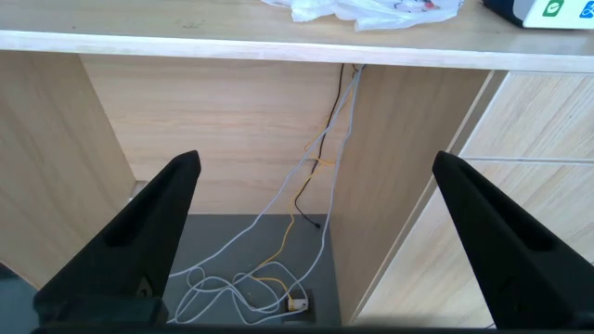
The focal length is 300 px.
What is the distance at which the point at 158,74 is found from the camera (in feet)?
2.79

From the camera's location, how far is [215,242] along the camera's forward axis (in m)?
1.22

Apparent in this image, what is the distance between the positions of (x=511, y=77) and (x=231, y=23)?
0.30m

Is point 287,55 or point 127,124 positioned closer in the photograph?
point 287,55

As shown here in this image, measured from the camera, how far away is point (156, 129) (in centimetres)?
98.4

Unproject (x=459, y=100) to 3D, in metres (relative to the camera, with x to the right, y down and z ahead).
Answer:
(0.207, -0.093, 0.402)

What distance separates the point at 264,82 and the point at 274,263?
2.205 feet

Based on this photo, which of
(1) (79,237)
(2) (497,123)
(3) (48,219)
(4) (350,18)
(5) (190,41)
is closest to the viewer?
(5) (190,41)

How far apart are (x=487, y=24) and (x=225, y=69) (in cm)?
64.9

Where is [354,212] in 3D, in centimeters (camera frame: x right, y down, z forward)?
(16.0, 12.0, 91.2)

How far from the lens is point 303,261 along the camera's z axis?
46.67 inches

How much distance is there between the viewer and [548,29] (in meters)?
0.37

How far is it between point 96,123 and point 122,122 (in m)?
0.08

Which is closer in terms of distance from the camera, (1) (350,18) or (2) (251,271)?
(1) (350,18)

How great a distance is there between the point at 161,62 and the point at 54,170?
0.37 m

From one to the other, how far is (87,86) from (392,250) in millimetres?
896

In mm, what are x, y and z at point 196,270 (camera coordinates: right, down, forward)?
(-384, 365, 1146)

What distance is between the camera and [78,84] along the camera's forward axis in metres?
0.81

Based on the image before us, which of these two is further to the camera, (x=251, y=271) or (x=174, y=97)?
(x=251, y=271)

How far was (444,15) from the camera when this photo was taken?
33.2cm

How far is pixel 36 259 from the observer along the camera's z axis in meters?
0.69

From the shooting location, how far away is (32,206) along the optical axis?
0.67m

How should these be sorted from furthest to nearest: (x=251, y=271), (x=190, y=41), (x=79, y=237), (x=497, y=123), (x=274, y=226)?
(x=274, y=226) > (x=251, y=271) > (x=79, y=237) > (x=497, y=123) > (x=190, y=41)
